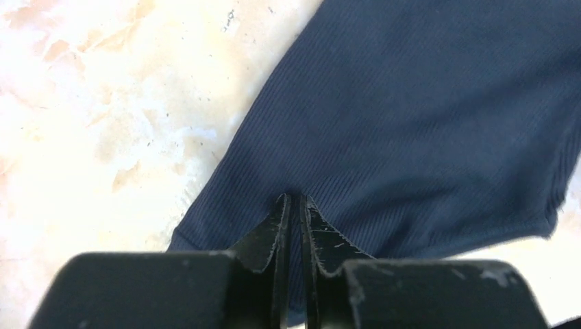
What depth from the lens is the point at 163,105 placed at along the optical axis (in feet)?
0.493

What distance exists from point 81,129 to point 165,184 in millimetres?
51

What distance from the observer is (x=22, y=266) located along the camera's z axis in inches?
6.39

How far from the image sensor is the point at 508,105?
5.99 inches

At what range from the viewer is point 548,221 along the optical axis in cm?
15.8

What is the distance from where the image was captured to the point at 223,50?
147 millimetres

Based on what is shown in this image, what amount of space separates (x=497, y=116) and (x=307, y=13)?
4.38 inches

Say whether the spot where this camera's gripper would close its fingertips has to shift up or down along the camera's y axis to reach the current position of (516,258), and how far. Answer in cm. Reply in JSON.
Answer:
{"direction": "down", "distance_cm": 3.5}

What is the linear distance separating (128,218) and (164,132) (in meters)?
0.051

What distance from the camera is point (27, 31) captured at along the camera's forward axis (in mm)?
143

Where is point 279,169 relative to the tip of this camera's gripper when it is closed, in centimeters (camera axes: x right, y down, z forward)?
(-0.8, -1.7, 0.3)

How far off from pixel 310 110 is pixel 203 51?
0.060 metres

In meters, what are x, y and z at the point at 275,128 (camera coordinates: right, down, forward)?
(-0.010, -0.018, 0.150)

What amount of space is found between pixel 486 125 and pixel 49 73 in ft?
0.738

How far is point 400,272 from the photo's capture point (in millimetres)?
32

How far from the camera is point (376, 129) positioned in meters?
0.153

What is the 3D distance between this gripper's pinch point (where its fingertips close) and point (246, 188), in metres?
0.027

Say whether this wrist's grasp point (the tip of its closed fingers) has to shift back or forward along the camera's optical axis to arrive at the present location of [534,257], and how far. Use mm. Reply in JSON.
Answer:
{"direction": "forward", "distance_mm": 19}

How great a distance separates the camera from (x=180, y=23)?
14.4 cm

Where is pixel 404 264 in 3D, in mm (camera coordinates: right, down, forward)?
(12, 11, 33)

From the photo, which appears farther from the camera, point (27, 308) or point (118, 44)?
point (27, 308)

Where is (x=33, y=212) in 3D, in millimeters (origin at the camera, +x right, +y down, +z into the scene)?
(-141, 26, 158)

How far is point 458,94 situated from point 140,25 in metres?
0.164
